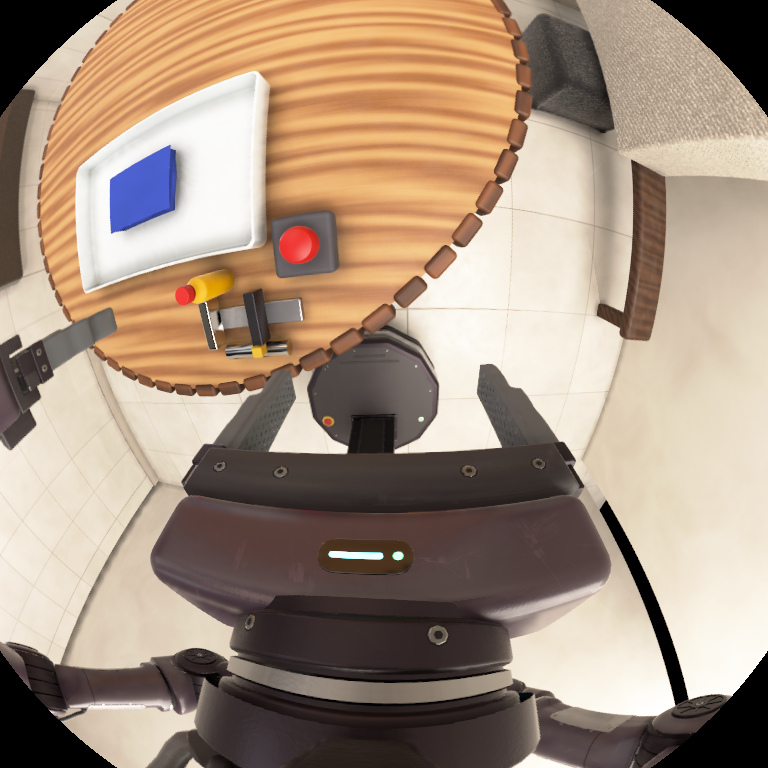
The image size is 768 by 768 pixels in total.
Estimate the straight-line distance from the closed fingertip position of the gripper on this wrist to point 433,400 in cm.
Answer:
92.3

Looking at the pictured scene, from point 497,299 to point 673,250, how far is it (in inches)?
37.48

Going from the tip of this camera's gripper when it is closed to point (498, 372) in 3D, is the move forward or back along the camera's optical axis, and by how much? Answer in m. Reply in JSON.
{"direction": "back", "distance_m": 0.019}

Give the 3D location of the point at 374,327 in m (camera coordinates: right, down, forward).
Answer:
(-0.015, -0.088, 0.434)

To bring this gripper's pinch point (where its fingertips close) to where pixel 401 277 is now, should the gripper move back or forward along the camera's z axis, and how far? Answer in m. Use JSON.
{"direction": "forward", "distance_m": 0.236}

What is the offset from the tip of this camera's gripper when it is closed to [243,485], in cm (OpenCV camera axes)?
(-3.8, 2.9, -9.8)

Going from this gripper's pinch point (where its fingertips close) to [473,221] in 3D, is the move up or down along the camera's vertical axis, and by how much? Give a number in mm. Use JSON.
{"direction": "up", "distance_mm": 235}

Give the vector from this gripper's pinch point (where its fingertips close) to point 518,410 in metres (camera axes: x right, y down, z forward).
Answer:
(0.058, 0.013, -0.052)

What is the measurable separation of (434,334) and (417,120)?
95.9 cm

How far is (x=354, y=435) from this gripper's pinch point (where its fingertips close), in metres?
0.872

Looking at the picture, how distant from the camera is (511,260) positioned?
1031 millimetres

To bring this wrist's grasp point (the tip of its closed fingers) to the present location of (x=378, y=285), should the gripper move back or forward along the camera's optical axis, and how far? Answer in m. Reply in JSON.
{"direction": "forward", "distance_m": 0.243}

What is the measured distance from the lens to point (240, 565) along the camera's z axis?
45mm

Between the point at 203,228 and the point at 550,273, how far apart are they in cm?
127.3

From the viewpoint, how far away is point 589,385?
1.305 m

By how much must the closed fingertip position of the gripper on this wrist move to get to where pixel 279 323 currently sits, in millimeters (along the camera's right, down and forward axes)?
(-173, -99, 274)

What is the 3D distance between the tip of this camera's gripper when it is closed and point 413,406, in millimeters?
926

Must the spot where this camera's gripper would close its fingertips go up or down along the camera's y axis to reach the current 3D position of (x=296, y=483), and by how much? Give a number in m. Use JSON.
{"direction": "down", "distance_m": 0.027}

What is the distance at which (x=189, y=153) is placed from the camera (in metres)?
0.279

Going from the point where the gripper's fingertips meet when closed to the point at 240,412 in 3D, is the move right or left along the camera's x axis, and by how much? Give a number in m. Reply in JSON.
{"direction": "left", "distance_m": 0.068}
